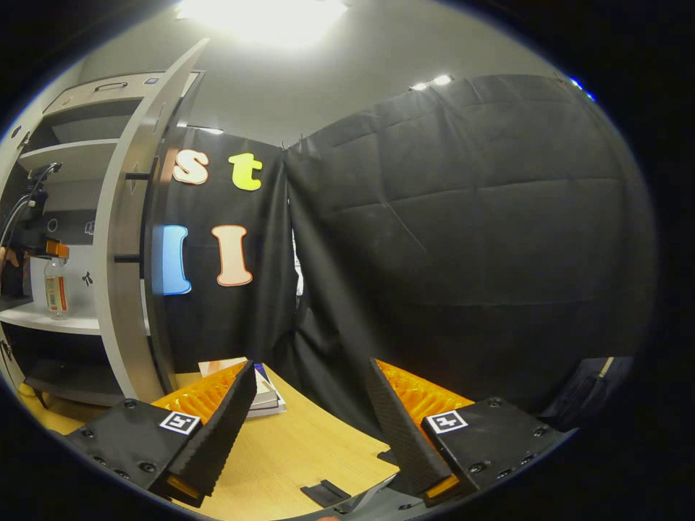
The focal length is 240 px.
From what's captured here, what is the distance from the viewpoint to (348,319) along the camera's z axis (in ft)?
2.977

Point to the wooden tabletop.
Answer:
[295, 456]

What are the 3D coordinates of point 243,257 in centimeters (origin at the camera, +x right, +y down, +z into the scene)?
(-48.7, -1.9, 100.9)

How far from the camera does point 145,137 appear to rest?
17.0 centimetres

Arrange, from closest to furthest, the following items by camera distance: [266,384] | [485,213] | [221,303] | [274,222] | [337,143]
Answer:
[266,384] < [485,213] < [221,303] < [337,143] < [274,222]

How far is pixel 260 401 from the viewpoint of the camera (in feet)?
1.577

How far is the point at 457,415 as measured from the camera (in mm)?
68

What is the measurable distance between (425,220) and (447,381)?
0.627 metres

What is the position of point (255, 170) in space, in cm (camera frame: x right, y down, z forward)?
(-50.7, -59.8, 116.1)

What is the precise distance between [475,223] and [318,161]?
83.3 centimetres

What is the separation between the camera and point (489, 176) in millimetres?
597

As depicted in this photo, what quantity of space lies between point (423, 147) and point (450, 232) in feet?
1.251

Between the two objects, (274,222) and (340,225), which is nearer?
(340,225)

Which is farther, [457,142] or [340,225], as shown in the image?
[340,225]

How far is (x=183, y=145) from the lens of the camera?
32.43 inches

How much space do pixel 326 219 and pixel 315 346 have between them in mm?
675

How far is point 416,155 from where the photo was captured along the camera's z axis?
0.760 m

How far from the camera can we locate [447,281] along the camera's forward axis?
26.87 inches
